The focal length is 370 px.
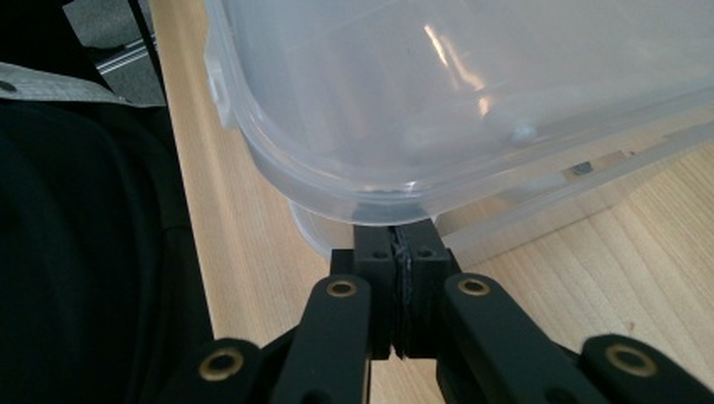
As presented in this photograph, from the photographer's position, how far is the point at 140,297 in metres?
0.251

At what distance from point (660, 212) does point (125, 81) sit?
1478 mm

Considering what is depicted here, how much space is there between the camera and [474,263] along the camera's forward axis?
210 mm

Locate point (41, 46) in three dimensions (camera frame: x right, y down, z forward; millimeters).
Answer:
(-325, -161, 376)

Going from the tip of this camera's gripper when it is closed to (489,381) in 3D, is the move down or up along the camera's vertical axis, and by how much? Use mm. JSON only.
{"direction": "down", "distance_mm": 20}

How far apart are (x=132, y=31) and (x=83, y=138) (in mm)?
1329

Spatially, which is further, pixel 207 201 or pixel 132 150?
pixel 132 150

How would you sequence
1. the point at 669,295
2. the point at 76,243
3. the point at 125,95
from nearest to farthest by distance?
the point at 669,295, the point at 76,243, the point at 125,95

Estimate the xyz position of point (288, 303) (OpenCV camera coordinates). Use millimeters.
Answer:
(-41, 62, 223)

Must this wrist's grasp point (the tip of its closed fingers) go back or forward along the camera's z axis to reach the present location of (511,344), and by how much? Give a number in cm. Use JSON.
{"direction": "back", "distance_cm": 5.6}

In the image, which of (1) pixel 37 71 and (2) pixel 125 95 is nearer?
(1) pixel 37 71

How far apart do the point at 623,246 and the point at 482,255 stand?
78 millimetres

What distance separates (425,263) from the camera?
7.8 centimetres

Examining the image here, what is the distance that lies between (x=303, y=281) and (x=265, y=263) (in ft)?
0.097

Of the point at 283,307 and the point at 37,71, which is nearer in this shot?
the point at 283,307

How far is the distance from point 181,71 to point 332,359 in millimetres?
332

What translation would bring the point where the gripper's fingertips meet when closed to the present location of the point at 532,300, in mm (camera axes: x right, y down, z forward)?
(88, 48, 88)

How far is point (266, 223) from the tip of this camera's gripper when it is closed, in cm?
15.1

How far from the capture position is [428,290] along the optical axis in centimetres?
7.9

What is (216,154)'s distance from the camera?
0.906 ft

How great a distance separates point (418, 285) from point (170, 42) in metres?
0.355

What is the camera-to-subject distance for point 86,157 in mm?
280

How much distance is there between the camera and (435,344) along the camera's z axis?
0.260 feet

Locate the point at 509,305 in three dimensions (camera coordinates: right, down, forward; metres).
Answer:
(0.028, 0.019, 0.066)

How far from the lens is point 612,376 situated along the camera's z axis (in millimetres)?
52

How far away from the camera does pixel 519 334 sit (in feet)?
0.193

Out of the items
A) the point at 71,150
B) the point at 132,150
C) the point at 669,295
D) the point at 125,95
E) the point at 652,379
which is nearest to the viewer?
the point at 652,379
